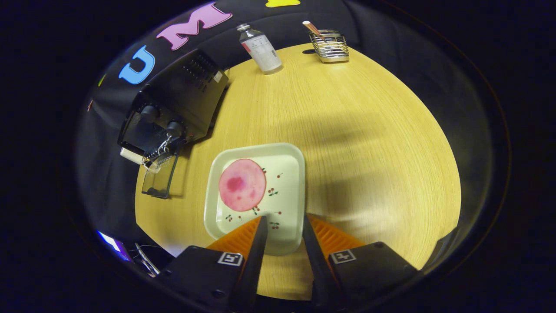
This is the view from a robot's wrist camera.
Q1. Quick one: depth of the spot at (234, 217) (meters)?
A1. 0.190 meters

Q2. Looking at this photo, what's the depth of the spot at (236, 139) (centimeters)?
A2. 25.2 centimeters

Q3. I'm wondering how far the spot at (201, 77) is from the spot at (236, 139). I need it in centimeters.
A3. 21.0 centimeters

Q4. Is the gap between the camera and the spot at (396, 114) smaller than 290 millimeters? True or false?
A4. True

